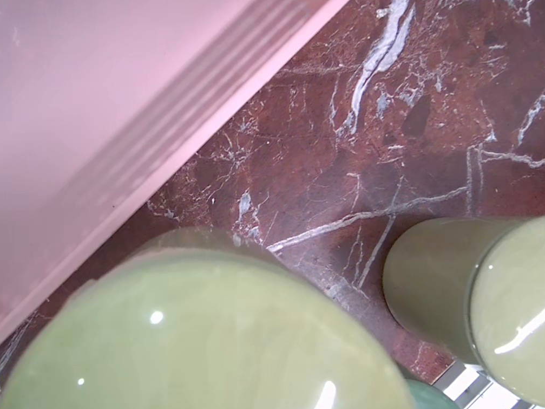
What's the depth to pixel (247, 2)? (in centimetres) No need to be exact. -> 25 centimetres.
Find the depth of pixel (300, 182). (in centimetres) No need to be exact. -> 25 centimetres.
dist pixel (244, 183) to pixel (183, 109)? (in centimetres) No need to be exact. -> 6 centimetres.
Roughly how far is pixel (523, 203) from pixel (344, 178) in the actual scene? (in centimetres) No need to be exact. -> 12 centimetres.
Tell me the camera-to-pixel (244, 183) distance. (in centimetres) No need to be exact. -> 24 centimetres.
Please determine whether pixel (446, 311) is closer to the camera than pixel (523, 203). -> Yes.
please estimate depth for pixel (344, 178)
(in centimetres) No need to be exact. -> 26 centimetres.
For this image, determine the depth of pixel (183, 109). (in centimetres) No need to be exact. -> 24 centimetres.
